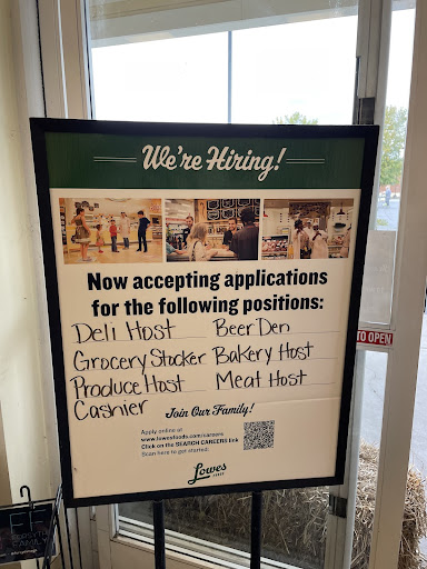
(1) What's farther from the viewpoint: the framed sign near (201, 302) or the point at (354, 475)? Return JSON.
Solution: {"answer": "point at (354, 475)"}
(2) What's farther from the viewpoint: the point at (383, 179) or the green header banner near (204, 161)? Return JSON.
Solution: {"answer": "point at (383, 179)"}
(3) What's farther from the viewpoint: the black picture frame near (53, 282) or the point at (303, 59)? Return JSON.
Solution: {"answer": "point at (303, 59)"}
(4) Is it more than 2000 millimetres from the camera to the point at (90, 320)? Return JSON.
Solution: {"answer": false}
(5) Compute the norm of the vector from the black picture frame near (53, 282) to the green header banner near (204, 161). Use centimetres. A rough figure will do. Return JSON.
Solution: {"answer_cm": 36}
